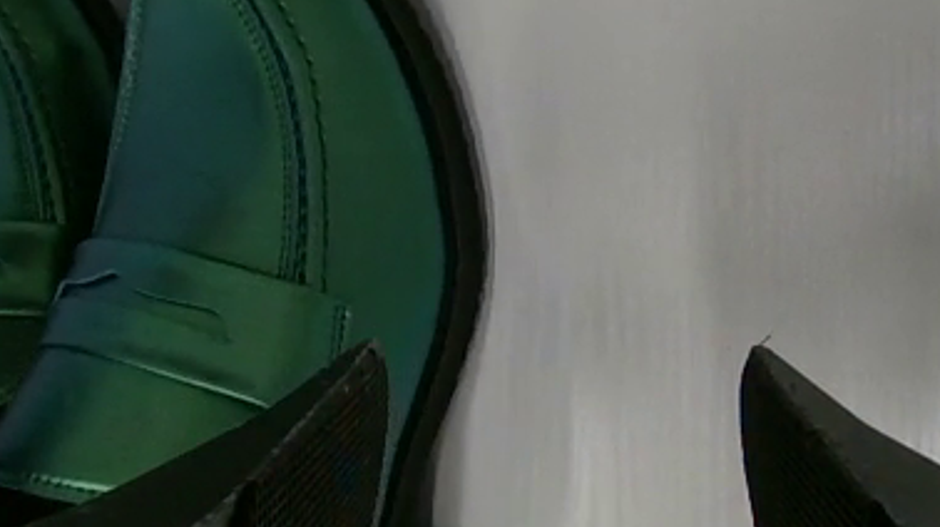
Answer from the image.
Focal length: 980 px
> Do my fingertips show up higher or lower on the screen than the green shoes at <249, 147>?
lower
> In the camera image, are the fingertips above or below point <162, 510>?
above
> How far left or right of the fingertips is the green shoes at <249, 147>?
left by 0.078 meters
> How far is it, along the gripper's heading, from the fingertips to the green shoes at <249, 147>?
roughly 0.089 meters
